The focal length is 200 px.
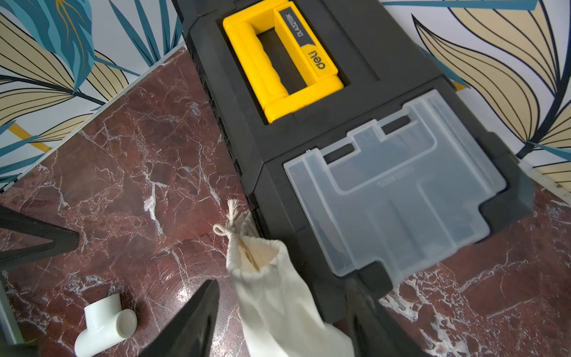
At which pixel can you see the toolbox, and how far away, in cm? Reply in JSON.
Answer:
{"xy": [370, 92], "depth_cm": 15.9}

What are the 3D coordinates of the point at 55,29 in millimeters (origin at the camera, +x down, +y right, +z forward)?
(-232, -385, 341)

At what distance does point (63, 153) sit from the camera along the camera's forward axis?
0.386m

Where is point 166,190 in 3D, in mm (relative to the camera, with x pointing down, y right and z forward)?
(24, -197, 347)

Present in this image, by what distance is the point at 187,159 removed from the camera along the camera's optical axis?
0.360 m

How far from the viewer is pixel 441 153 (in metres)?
0.140

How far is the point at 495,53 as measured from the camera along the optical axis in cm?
27.0

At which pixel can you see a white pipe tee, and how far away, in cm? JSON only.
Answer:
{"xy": [105, 324], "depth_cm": 26.7}

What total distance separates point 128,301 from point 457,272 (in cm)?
48.2

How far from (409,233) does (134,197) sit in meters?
0.402

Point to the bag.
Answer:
(271, 305)

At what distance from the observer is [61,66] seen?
1.232 ft

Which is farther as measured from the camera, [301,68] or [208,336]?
[301,68]

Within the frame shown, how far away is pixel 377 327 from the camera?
0.217 ft

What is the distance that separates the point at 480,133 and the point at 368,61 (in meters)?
0.096

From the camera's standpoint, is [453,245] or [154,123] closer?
[453,245]

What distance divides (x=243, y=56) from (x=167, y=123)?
10.73 inches

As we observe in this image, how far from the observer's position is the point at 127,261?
320 millimetres

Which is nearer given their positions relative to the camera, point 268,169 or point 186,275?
point 268,169

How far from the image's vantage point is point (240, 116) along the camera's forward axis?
16.9 cm
